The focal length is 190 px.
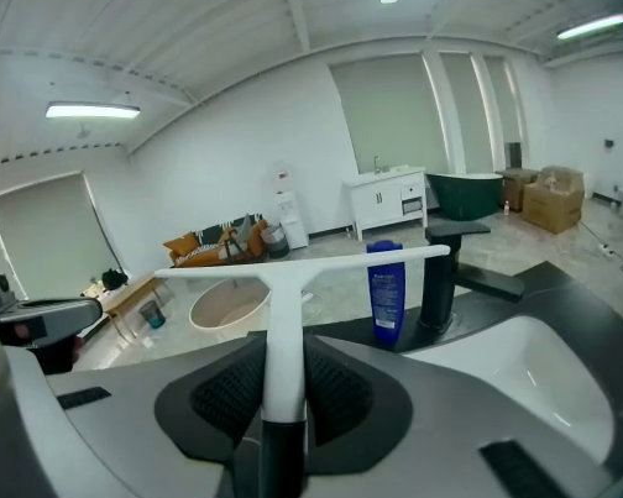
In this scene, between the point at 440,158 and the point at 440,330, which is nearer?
the point at 440,330

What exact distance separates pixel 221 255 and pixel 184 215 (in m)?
1.718

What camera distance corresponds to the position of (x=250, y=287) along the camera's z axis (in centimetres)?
141.9

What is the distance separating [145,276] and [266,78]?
3.397m

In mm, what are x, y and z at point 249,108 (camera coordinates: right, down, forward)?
(-874, -2098, 2254)

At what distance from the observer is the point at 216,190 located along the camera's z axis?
276.4 cm

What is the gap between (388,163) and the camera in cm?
259.4

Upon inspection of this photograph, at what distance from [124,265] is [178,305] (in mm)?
1704

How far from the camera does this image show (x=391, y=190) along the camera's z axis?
7.301 feet

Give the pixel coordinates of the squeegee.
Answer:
(289, 308)

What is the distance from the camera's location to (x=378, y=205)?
2.305m

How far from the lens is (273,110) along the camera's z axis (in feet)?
7.468

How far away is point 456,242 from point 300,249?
2568 mm

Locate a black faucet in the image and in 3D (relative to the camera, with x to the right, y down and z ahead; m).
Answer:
(441, 271), at (0.192, 0.033, 0.249)

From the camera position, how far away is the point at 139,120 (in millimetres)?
1895

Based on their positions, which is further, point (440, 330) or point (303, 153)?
point (303, 153)

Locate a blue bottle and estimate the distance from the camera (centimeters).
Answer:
[388,288], 26.3 centimeters

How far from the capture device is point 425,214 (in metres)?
2.313

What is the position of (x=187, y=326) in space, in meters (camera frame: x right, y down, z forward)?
(-1.273, 0.829, 1.613)
